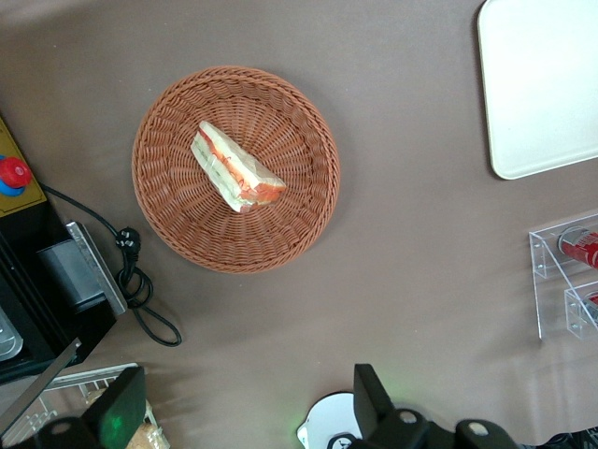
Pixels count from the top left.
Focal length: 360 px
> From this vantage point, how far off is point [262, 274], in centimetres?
61.7
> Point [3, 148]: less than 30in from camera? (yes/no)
yes
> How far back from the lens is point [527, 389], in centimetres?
70.2
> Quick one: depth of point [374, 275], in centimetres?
62.3
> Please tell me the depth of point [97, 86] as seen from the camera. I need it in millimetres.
525
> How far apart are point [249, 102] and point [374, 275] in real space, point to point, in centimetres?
34.4
